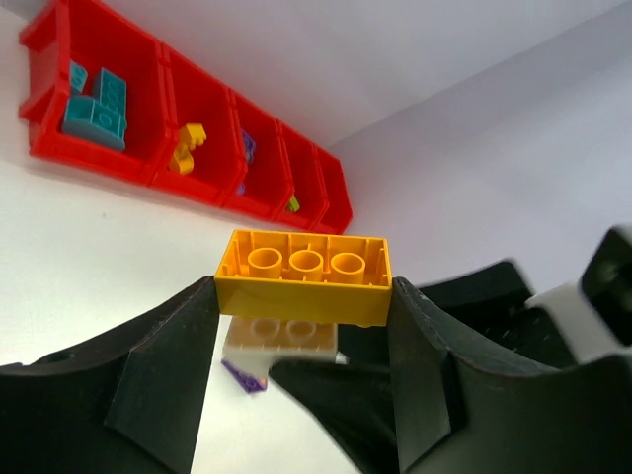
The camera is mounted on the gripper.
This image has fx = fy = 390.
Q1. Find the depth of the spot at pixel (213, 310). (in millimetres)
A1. around 139 millimetres

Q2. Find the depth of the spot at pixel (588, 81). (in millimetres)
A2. around 669 millimetres

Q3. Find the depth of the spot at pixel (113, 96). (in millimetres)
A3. around 446 millimetres

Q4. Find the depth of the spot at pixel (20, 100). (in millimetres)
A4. around 376 millimetres

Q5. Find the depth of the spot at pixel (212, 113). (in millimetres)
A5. around 563 millimetres

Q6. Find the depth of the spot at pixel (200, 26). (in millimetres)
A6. around 514 millimetres

